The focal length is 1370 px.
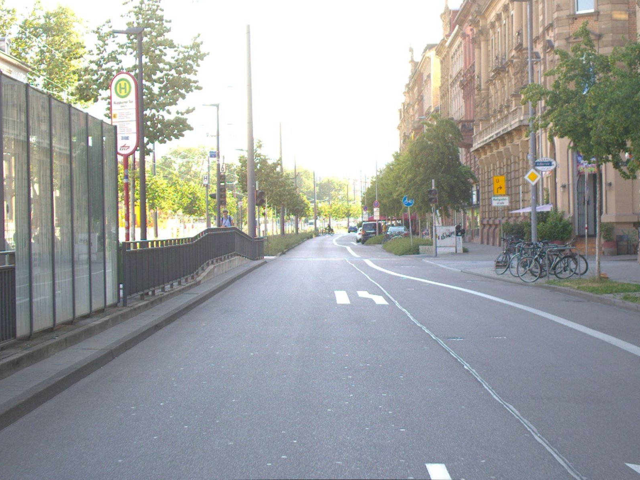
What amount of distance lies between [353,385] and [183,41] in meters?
13.4

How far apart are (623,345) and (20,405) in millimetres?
9677

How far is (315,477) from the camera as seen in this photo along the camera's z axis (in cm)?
839

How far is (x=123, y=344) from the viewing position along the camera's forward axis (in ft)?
52.6

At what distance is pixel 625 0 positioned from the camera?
56740 millimetres

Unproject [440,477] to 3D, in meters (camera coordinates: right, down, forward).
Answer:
(0.74, 1.45, 8.45)

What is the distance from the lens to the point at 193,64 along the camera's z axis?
25.6m

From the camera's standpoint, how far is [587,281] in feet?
111

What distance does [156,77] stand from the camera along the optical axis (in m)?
25.7

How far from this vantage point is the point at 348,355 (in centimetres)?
1610

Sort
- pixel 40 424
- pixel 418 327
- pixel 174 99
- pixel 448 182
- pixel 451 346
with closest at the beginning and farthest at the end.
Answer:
pixel 40 424 < pixel 451 346 < pixel 418 327 < pixel 174 99 < pixel 448 182

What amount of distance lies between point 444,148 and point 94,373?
6070 cm

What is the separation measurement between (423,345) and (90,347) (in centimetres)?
446

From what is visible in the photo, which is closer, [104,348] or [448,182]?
[104,348]

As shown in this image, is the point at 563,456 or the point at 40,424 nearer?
the point at 563,456

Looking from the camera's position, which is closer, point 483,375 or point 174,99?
point 483,375

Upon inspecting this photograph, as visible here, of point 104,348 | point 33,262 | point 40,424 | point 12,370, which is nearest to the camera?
point 40,424

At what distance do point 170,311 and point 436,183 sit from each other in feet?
170

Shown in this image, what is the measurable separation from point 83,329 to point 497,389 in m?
5.63

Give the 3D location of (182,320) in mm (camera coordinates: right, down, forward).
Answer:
(-2072, 1211, 20726)

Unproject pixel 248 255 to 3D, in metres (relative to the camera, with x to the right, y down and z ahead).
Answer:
(-2.36, 0.50, 45.15)

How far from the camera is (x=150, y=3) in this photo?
26103mm

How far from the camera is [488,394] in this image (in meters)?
12.6
